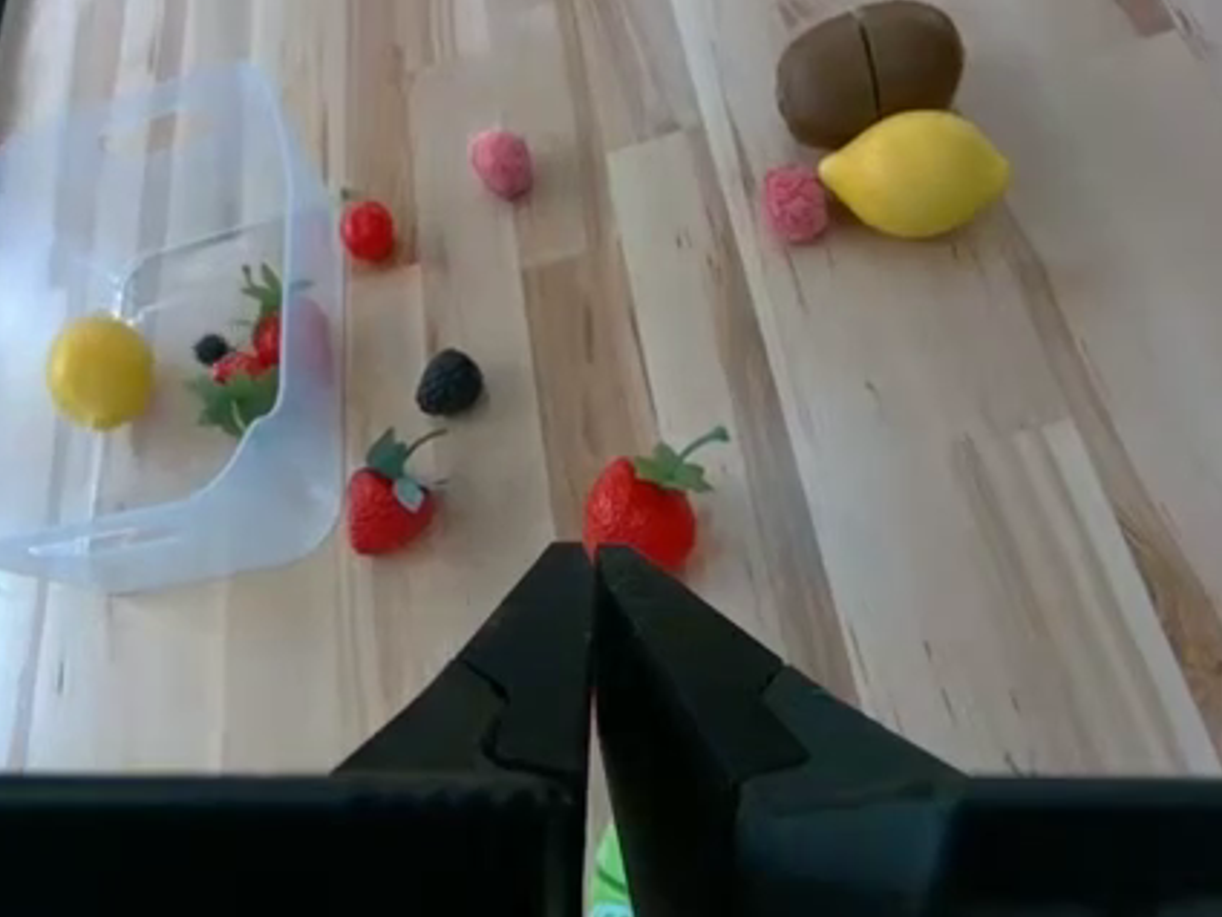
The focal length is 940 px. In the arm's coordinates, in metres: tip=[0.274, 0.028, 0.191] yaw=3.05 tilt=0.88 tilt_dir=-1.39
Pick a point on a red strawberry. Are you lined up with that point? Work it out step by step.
Red strawberry: at (638, 511)
Spot straight below the gripper: (763, 788)
Offset right in the picture ≈ -0.026 m
Offset up in the picture ≈ 0.080 m
Picture right, in the arm's axes = (cos(yaw), sin(yaw)) = (cos(3.05), sin(3.05)) = (-0.996, 0.091)
Picture up, in the arm's axes = (-sin(yaw), cos(yaw)) = (-0.091, -0.996)
Move = offset right * picture right + offset up * picture up = -0.026 * (-0.996, 0.091) + 0.080 * (-0.091, -0.996) = (0.019, -0.082) m
Goal = tip + move = (0.274, 0.028) + (0.019, -0.082) = (0.293, -0.054) m
Length of the move = sqrt(0.019^2 + (-0.082)^2) = 0.084 m
Lined up (within 0.02 m)? 0.084 >= 0.02, so no
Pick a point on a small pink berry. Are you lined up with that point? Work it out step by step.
Small pink berry: at (791, 185)
Spot straight below the gripper: (763, 788)
Offset right in the picture ≈ 0.036 m
Offset up in the picture ≈ 0.203 m
Picture right, in the arm's axes = (cos(yaw), sin(yaw)) = (cos(3.05), sin(3.05)) = (-0.996, 0.091)
Picture up, in the arm's axes = (-sin(yaw), cos(yaw)) = (-0.091, -0.996)
Move = offset right * picture right + offset up * picture up = 0.036 * (-0.996, 0.091) + 0.203 * (-0.091, -0.996) = (-0.054, -0.199) m
Goal = tip + move = (0.274, 0.028) + (-0.054, -0.199) = (0.220, -0.171) m
Length of the move = sqrt((-0.054)^2 + (-0.199)^2) = 0.206 m
Lined up (within 0.02 m)? 0.206 >= 0.02, so no
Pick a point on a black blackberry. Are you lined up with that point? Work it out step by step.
Black blackberry: at (451, 387)
Spot straight below the gripper: (763, 788)
Offset right in the picture ≈ -0.096 m
Offset up in the picture ≈ 0.142 m
Picture right, in the arm's axes = (cos(yaw), sin(yaw)) = (cos(3.05), sin(3.05)) = (-0.996, 0.091)
Picture up, in the arm's axes = (-sin(yaw), cos(yaw)) = (-0.091, -0.996)
Move = offset right * picture right + offset up * picture up = -0.096 * (-0.996, 0.091) + 0.142 * (-0.091, -0.996) = (0.083, -0.150) m
Goal = tip + move = (0.274, 0.028) + (0.083, -0.150) = (0.357, -0.122) m
Length of the move = sqrt(0.083^2 + (-0.150)^2) = 0.171 m
Lined up (within 0.02 m)? 0.171 >= 0.02, so no
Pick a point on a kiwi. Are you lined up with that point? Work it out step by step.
Kiwi: at (868, 64)
Spot straight below the gripper: (763, 788)
Offset right in the picture ≈ 0.067 m
Offset up in the picture ≈ 0.232 m
Picture right, in the arm's axes = (cos(yaw), sin(yaw)) = (cos(3.05), sin(3.05)) = (-0.996, 0.091)
Picture up, in the arm's axes = (-sin(yaw), cos(yaw)) = (-0.091, -0.996)
Move = offset right * picture right + offset up * picture up = 0.067 * (-0.996, 0.091) + 0.232 * (-0.091, -0.996) = (-0.088, -0.225) m
Goal = tip + move = (0.274, 0.028) + (-0.088, -0.225) = (0.186, -0.197) m
Length of the move = sqrt((-0.088)^2 + (-0.225)^2) = 0.242 m
Lined up (within 0.02 m)? 0.242 >= 0.02, so no
